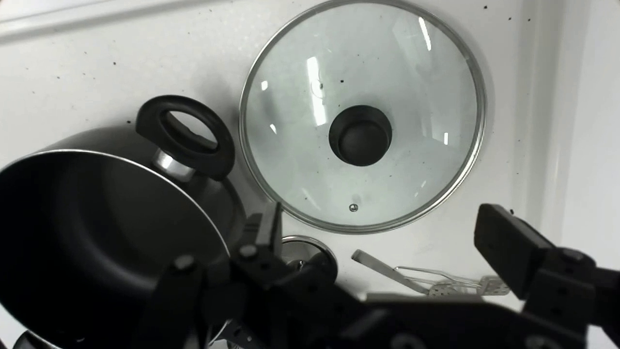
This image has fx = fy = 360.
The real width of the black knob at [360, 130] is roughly 6.2cm.
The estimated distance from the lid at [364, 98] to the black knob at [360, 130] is 4.4cm.
